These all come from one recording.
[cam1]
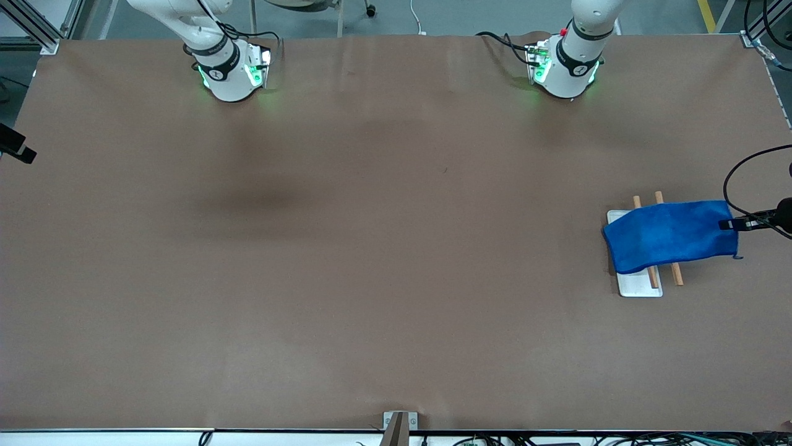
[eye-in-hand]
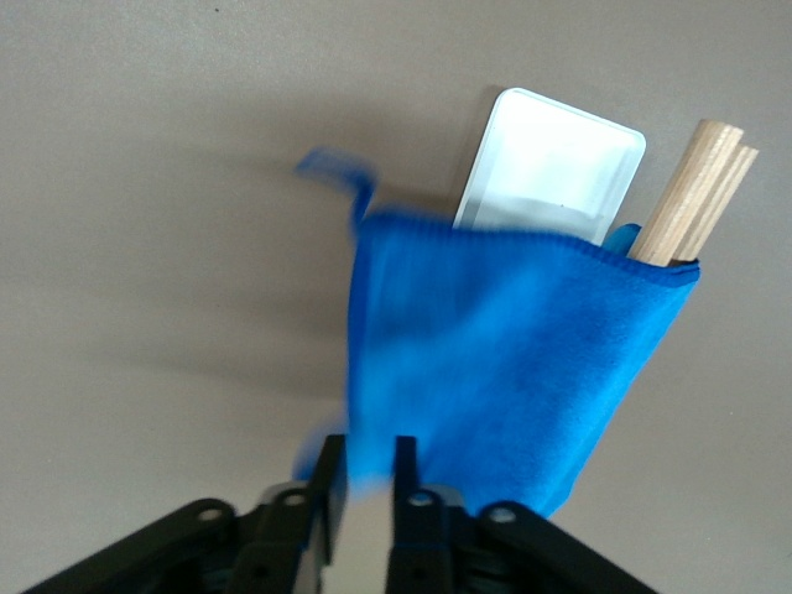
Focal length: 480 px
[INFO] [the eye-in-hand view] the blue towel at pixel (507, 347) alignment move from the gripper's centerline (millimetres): 62 to the right, 35 up
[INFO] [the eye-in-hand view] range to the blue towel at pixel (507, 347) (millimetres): 230
